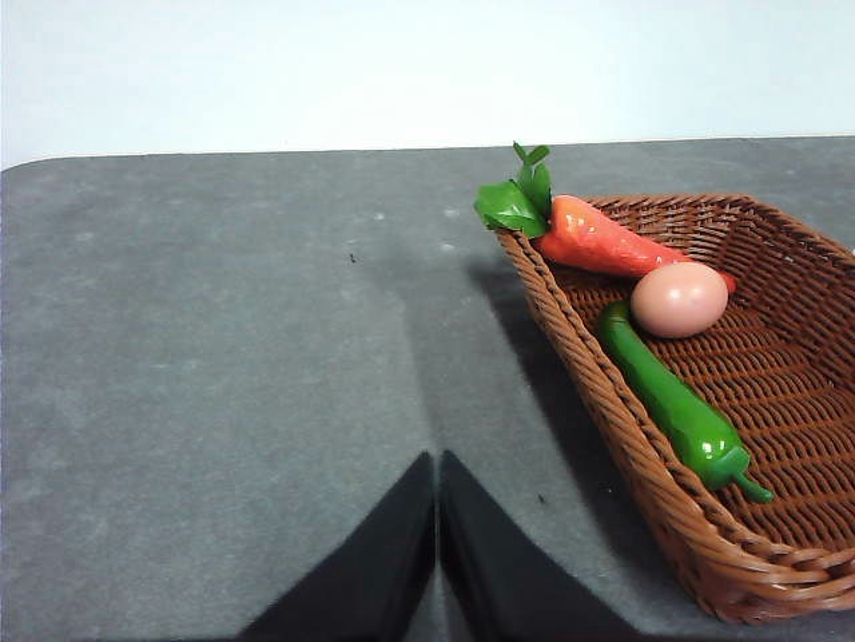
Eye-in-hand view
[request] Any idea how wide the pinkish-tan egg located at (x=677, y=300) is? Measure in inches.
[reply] 2.1
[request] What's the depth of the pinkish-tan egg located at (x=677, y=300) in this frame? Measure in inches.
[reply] 13.6
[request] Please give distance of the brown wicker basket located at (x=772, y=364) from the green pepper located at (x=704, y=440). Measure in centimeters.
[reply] 12.9
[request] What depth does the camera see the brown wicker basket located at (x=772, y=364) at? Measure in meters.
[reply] 0.350
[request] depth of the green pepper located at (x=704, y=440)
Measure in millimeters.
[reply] 253
